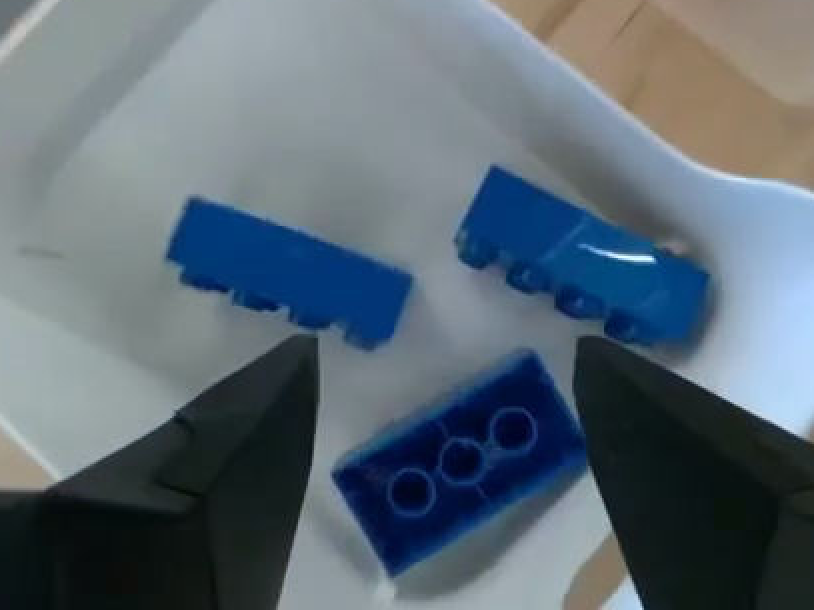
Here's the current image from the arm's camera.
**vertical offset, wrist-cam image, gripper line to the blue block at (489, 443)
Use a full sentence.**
On the wrist cam picture, the blue block at (489, 443) is away from where the fingers aim, vertically, by 48mm down.

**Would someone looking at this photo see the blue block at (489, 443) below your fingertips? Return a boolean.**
True.

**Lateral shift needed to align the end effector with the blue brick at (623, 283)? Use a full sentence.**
I need to move sideways to line up with the blue brick at (623, 283), and the move is 47mm to the right.

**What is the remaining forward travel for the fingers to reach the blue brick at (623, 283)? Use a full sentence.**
Projected onto the approach axis, the distance from the fingertips to the blue brick at (623, 283) comes to 58mm.

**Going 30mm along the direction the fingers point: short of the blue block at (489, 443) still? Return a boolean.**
True

